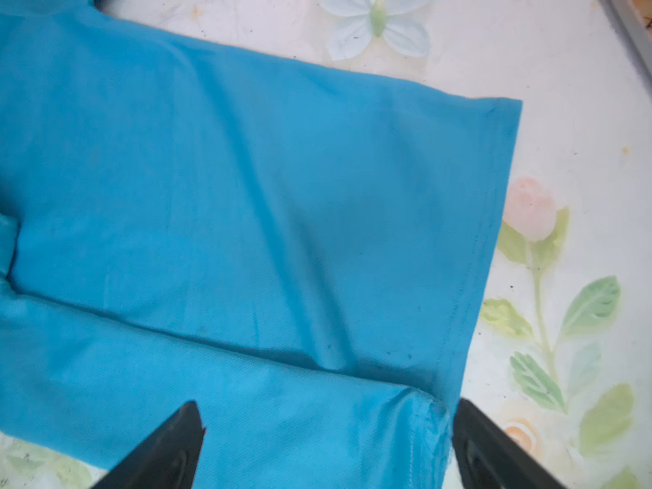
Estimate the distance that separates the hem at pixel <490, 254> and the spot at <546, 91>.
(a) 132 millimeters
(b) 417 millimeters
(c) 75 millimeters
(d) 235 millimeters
(a)
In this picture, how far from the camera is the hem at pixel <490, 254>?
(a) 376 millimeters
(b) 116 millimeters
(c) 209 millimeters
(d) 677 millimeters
(c)
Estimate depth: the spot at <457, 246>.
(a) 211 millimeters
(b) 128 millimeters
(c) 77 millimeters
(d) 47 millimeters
(a)
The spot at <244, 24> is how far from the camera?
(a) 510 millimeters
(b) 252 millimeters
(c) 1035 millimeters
(b)
